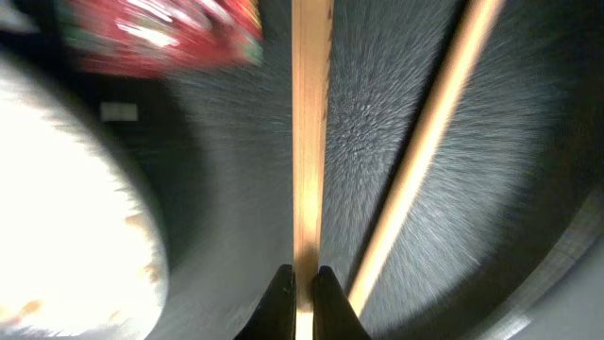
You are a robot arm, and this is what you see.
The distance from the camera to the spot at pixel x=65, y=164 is 11.5 cm.
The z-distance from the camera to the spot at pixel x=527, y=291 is 13.8 cm.
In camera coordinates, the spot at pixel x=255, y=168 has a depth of 12.3 cm.
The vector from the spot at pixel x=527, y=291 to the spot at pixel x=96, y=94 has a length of 19.7 cm.
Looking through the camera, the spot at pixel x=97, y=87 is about 10.7 cm away.
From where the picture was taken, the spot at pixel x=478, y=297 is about 14.5 cm away.
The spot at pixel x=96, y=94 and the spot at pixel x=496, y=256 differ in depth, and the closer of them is the spot at pixel x=96, y=94.
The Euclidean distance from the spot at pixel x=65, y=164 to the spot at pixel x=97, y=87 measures 3.3 cm.
